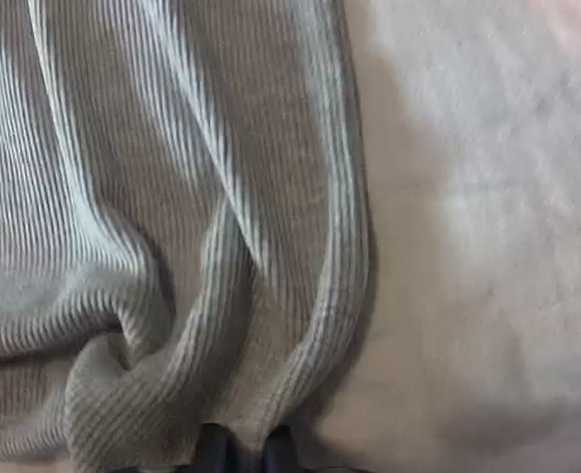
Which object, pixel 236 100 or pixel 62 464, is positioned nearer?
pixel 62 464

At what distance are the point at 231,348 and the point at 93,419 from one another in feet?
0.13

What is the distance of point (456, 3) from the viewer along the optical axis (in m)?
0.18

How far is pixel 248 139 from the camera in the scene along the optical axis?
185 mm

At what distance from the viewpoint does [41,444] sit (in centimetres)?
16.4

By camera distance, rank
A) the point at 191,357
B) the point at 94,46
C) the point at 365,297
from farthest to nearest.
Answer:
the point at 94,46 → the point at 365,297 → the point at 191,357

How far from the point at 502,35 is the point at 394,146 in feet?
0.16

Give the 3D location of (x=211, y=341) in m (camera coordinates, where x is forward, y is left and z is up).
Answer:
(0.154, 0.019, -0.025)

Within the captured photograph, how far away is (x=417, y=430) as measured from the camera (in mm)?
165

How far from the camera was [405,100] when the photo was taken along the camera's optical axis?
0.18 meters

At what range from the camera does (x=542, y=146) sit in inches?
6.74

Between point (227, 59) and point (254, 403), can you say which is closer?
point (254, 403)

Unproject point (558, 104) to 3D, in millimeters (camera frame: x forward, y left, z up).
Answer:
(172, -78, 39)

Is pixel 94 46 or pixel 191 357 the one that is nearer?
pixel 191 357

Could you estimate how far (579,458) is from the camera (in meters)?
0.15

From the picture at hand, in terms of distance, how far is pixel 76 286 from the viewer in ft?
0.58

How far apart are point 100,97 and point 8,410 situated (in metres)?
0.10

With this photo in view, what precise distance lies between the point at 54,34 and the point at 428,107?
5.02 inches

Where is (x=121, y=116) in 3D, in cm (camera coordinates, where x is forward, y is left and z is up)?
(19.6, 5.3, 3.9)

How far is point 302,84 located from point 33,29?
101mm

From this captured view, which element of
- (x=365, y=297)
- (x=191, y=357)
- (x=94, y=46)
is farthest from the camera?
(x=94, y=46)

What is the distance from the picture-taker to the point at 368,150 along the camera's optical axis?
18.1 centimetres

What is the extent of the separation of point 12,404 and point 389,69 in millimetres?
147
